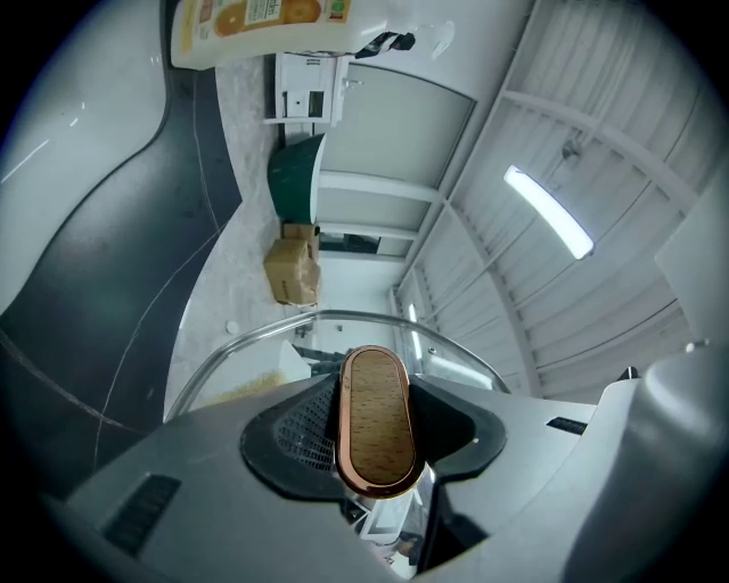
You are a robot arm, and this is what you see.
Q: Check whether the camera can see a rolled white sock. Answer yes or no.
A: no
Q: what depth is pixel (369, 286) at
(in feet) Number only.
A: 15.9
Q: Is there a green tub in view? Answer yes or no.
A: yes
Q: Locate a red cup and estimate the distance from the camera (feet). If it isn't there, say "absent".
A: absent
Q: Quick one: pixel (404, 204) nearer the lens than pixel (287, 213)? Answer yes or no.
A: no
